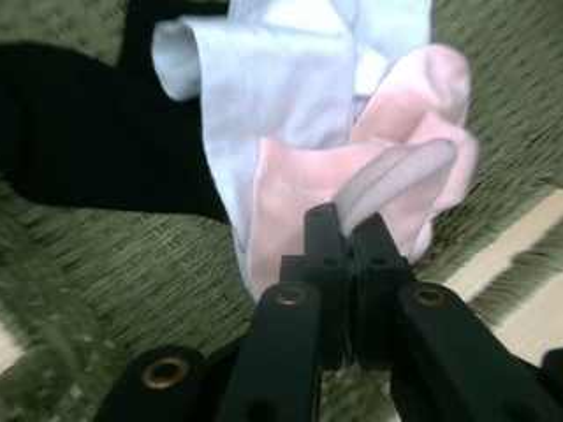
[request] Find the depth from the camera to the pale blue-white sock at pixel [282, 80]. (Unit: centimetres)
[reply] Roughly 16.9 cm.
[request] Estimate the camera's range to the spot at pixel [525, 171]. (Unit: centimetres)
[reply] Roughly 21.0 cm.
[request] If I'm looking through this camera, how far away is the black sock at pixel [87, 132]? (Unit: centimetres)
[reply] Roughly 19.7 cm.
